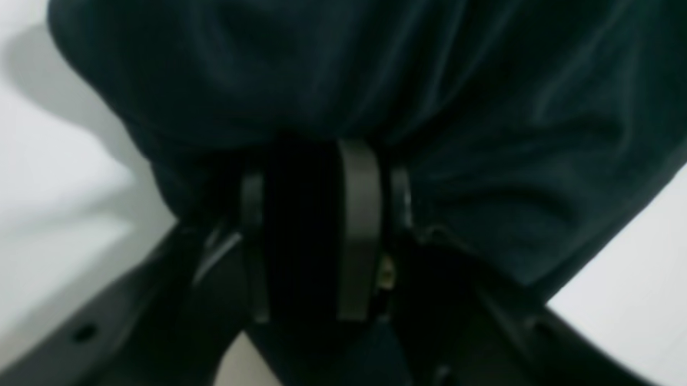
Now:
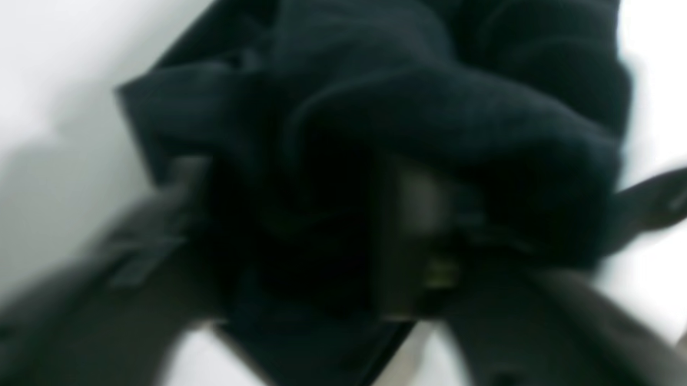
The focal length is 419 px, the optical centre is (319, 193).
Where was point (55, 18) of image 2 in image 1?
out of view
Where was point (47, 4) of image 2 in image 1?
out of view
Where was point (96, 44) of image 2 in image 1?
out of view
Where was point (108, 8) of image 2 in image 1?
out of view
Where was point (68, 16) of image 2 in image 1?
out of view
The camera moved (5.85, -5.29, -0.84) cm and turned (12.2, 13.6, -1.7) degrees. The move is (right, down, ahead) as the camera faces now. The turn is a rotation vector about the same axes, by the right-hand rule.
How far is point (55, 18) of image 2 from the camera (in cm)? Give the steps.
Match in image 1: out of view, so can't triangulate
Depth by eye ~ 14.5 cm
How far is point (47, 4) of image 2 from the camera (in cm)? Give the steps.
Match in image 1: out of view, so can't triangulate
Depth by eye ~ 14.4 cm
